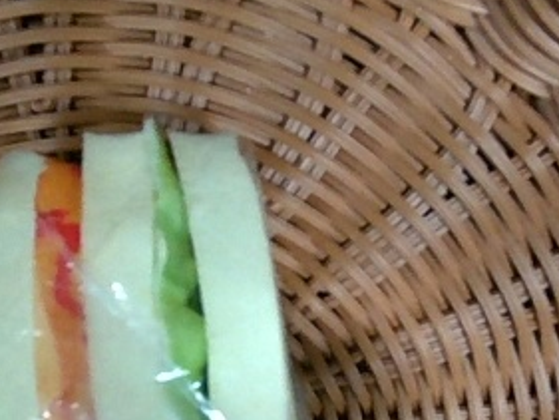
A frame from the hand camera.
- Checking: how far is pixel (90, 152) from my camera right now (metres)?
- 0.131 metres.
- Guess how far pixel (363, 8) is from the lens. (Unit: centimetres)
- 14.4 centimetres.
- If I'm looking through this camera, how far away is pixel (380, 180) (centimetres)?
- 15.1 centimetres.
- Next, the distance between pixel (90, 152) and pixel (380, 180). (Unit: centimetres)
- 5.5 centimetres.
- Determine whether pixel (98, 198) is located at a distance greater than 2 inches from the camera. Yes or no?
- Yes.
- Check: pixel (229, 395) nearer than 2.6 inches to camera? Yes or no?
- No.
